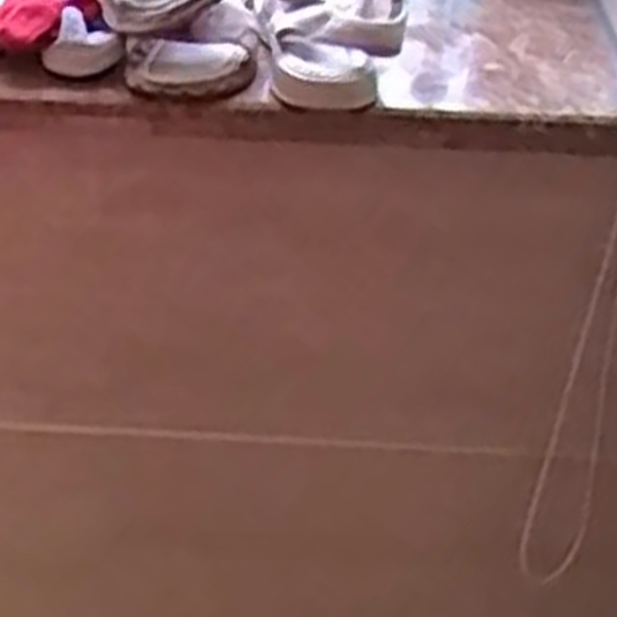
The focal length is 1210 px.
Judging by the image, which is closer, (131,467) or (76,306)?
(76,306)

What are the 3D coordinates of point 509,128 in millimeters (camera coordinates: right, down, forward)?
(124, -112, 761)

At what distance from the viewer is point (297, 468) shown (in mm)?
966

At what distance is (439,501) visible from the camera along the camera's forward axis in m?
0.982

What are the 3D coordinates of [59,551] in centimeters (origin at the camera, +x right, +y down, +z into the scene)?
(-21.1, 20.5, 103.0)

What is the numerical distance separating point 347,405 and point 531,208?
0.715 ft

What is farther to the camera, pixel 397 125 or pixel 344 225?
pixel 344 225

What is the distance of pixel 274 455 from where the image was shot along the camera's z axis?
961 mm

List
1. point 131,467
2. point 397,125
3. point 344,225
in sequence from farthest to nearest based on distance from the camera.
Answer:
point 131,467, point 344,225, point 397,125

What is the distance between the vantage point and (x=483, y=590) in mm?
1036

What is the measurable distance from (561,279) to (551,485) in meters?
0.192

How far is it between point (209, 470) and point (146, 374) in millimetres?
108

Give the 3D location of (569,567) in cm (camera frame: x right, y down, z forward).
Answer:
(20.8, 20.7, 102.2)

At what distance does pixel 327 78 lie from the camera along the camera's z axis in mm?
733

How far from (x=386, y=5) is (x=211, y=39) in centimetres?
10.9

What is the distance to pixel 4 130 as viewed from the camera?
29.12 inches

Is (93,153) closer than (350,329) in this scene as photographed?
Yes

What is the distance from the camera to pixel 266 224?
81.8cm

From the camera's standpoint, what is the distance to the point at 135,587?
41.29 inches

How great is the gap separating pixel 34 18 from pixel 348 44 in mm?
190

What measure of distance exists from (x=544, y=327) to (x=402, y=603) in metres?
0.308

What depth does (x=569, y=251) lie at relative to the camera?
831 mm

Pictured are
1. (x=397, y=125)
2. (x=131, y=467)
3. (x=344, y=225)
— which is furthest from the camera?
(x=131, y=467)
